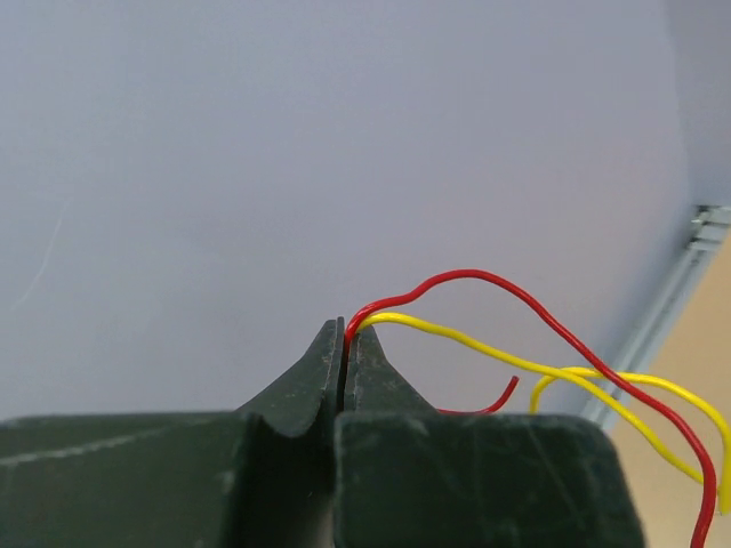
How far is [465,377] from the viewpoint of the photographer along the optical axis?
395 millimetres

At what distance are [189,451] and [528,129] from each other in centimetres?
39.2

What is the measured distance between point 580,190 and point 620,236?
0.367 ft

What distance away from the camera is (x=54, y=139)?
0.190 meters

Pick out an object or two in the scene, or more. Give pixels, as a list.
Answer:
- cables (463, 274)

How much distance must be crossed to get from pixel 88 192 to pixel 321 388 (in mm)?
176

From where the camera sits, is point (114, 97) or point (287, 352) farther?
point (287, 352)

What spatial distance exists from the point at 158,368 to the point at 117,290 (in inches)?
1.93

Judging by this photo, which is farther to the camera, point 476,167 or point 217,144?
point 476,167

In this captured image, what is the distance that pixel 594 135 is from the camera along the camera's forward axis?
0.427 metres

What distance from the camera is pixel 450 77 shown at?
0.309m

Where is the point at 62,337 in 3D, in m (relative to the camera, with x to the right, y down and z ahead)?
(-0.147, 0.027, 0.212)

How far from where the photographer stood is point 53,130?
189mm

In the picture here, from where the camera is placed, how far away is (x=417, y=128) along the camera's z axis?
0.994ft

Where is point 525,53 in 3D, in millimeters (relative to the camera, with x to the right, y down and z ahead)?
(123, -178, 346)

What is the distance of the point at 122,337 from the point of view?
227 millimetres

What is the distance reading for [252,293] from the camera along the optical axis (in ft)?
0.866

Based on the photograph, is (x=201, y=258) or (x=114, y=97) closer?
(x=114, y=97)
